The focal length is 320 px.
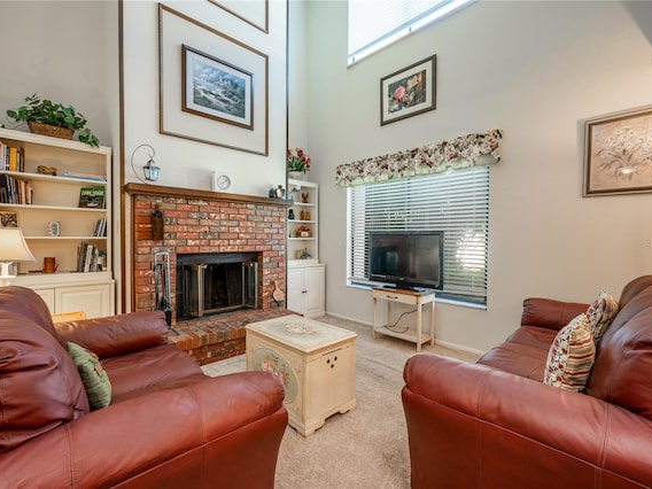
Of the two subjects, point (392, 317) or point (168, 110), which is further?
point (392, 317)

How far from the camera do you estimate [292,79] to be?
4880 mm

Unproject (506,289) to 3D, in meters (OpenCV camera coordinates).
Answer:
(1.71, 0.43, 3.03)

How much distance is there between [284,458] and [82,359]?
109cm

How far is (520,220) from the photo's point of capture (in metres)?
2.94

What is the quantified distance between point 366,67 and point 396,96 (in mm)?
713

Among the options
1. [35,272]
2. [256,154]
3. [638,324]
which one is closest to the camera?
[638,324]

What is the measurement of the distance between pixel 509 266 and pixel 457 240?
57 cm

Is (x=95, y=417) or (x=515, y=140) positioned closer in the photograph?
(x=95, y=417)

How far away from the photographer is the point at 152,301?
9.71ft

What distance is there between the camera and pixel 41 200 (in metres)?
2.91

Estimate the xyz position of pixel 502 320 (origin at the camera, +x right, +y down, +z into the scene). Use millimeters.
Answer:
(1686, 733, 3069)

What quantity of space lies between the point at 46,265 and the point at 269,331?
2400 millimetres

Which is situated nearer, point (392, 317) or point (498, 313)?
point (498, 313)

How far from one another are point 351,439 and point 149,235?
2.42 m

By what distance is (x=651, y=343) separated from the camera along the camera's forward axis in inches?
37.1

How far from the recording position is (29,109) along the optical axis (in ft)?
9.28

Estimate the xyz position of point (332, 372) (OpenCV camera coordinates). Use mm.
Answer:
(37, 800, 1974)

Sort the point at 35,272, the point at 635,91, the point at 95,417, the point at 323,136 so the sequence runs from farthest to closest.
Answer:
1. the point at 323,136
2. the point at 35,272
3. the point at 635,91
4. the point at 95,417

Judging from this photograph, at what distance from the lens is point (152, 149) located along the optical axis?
3.07 metres

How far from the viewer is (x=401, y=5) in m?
3.79

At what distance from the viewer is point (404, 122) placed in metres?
3.75

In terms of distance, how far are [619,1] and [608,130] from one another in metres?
0.96
